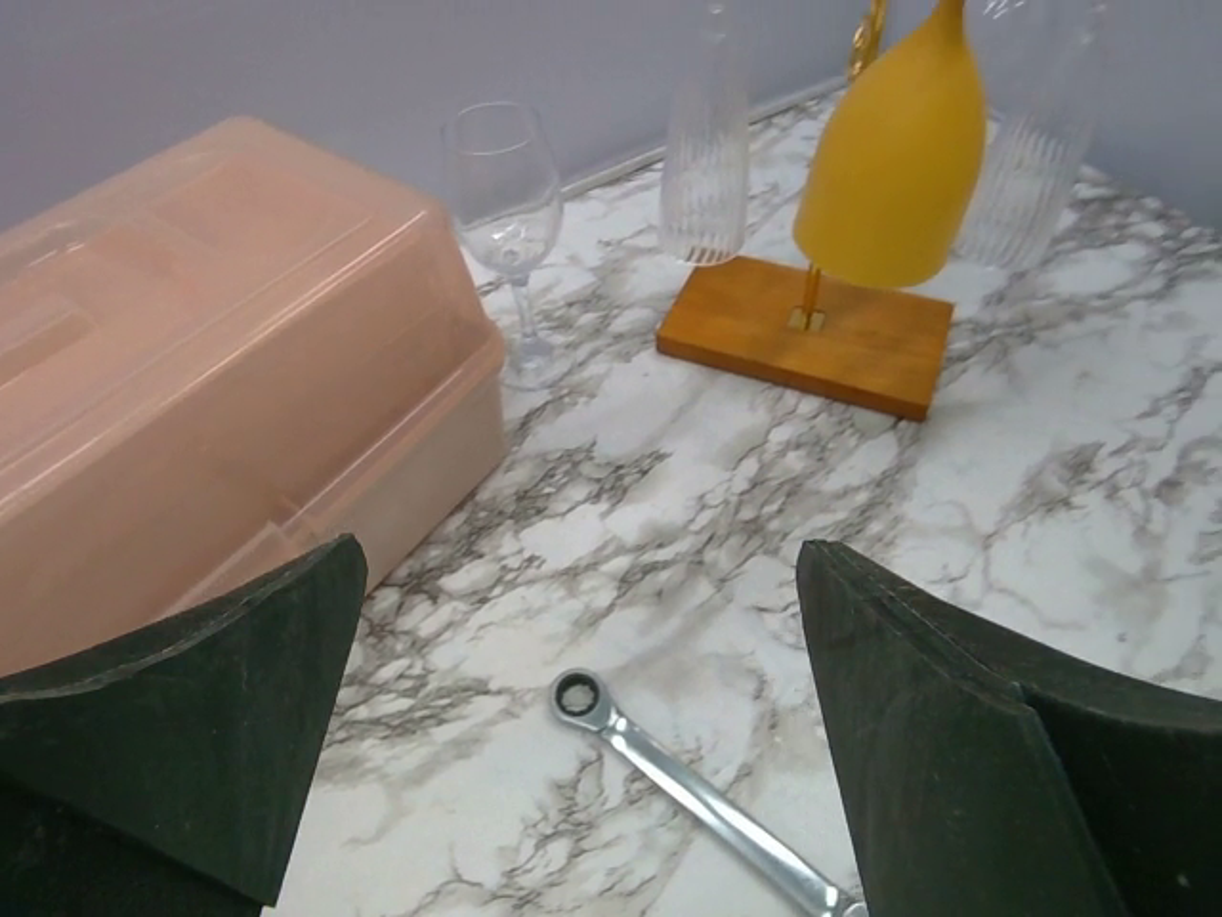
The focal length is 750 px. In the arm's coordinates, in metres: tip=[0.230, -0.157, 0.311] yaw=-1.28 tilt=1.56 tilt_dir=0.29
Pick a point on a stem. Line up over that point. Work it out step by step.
Stem: pixel (520, 285)
Going straight down, the gripper lands at: (630, 875)
Error right in the image ≈ -0.073 m
Error up in the image ≈ 0.375 m
Image right, in the arm's axes = (cos(yaw), sin(yaw)) = (cos(-1.28), sin(-1.28)) = (0.287, -0.958)
Image up, in the arm's axes = (-sin(yaw), cos(yaw)) = (0.958, 0.287)
Move = error right × image right + error up × image up = -0.073 × (0.287, -0.958) + 0.375 × (0.958, 0.287) = (0.338, 0.178) m
New position = tip + move = (0.230, -0.157) + (0.338, 0.178) = (0.568, 0.021) m
Length of the move = √(0.338² + 0.178²) = 0.382 m
Lined up to begin with (within 0.02 m)? 0.382 ≥ 0.02, so no
